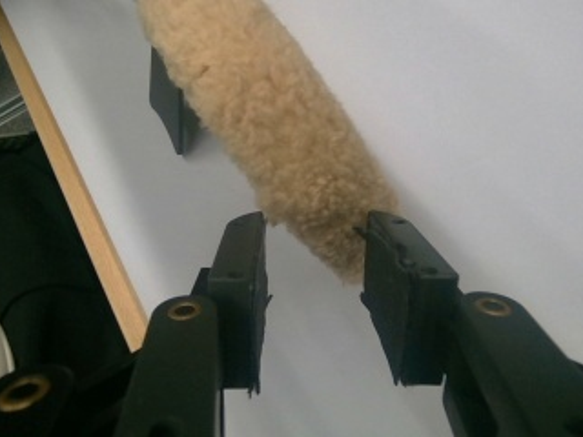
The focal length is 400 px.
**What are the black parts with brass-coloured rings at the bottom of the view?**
The gripper's jaws and linkage

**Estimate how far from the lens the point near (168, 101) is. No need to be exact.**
23 cm.

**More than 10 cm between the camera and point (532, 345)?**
No.

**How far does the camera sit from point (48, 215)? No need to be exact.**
30 cm.

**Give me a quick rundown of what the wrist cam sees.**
A dark two-jaw gripper is reaching over a white surface with a wooden edge on the left. A fuzzy tan object runs from the top of the view down to the jaws, with a dark angular piece partly showing beside it. The area past the wooden edge is mostly dark.

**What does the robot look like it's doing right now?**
It seems to be lining up its jaws to grasp a fuzzy tan object.

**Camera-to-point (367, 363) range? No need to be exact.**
18 cm.

